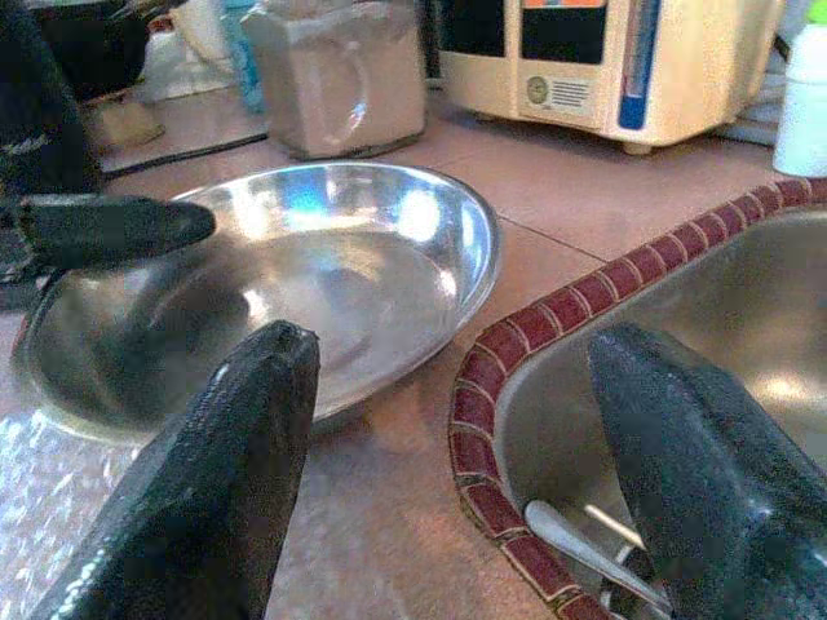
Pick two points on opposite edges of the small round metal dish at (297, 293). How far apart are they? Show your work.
True size ≈ 16.5 cm
Opposite edges: (30, 325), (496, 271)
Apparent size = √((496 - 30)² + (325 - 271)²) = 469 px
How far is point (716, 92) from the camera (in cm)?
32.2
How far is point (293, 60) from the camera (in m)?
0.359
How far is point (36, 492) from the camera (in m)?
0.165
